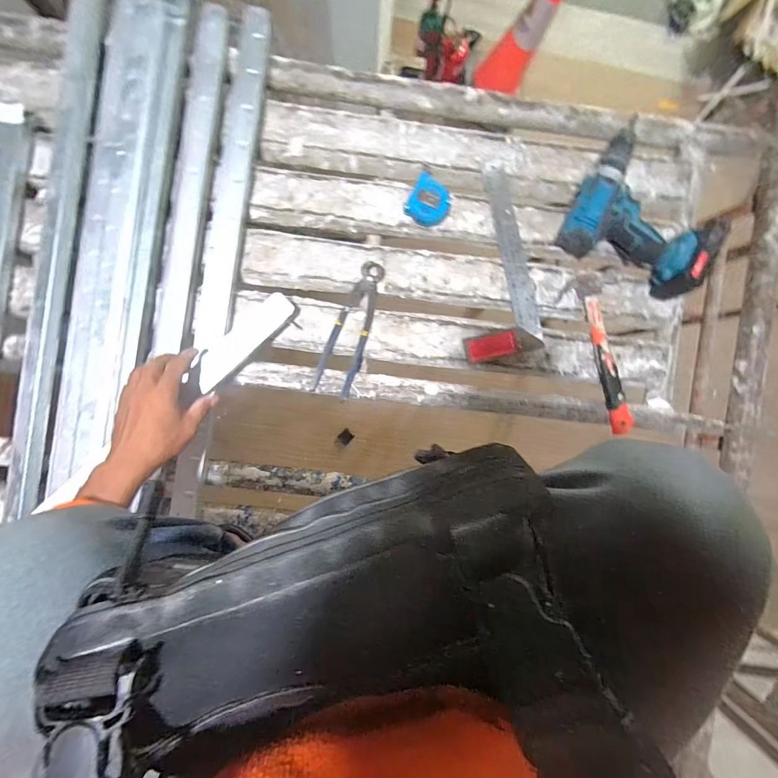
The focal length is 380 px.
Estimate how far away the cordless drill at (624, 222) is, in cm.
55.7
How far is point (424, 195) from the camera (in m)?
0.553
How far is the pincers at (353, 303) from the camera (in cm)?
58.1
